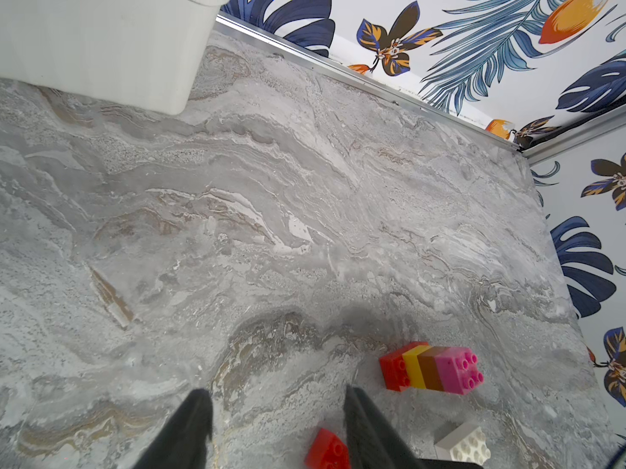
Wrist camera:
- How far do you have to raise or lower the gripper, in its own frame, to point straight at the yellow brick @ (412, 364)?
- down: 0.152 m
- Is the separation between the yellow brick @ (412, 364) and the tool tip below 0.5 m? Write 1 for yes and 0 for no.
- 1
